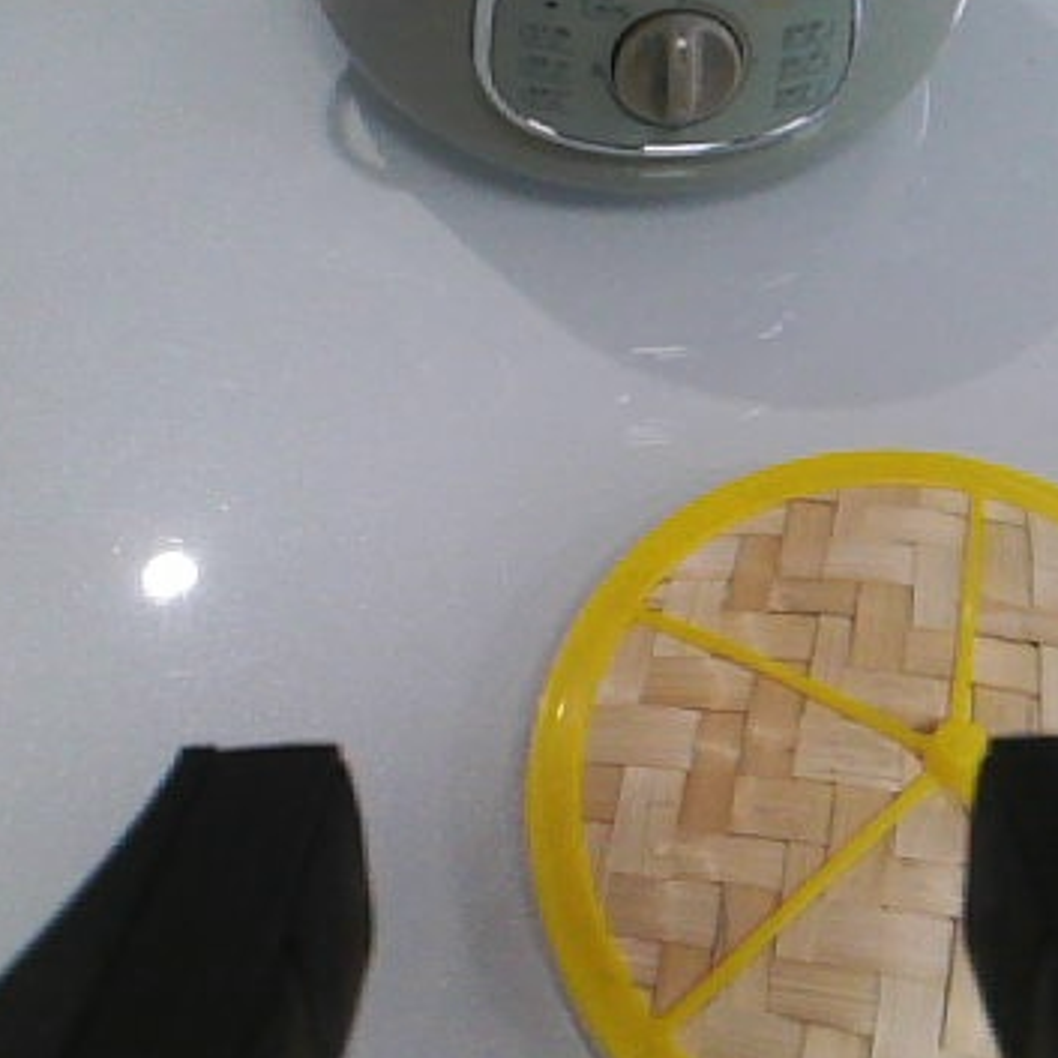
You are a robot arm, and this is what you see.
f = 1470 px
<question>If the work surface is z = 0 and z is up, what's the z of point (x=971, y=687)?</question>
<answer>Its height is 4.0 cm.</answer>
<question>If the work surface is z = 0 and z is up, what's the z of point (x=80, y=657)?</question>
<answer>Its height is 0.0 cm.</answer>
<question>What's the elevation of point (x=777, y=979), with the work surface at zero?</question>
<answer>Its height is 2.8 cm.</answer>
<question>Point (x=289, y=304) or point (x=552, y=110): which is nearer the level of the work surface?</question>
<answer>It's point (x=289, y=304).</answer>
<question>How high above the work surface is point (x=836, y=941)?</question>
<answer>Its height is 3.3 cm.</answer>
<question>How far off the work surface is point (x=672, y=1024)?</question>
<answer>Its height is 2.2 cm.</answer>
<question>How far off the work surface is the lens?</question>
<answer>It's 40.4 cm up.</answer>
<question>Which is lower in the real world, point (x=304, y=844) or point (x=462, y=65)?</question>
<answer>It's point (x=462, y=65).</answer>
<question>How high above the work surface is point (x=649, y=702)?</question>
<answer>Its height is 2.5 cm.</answer>
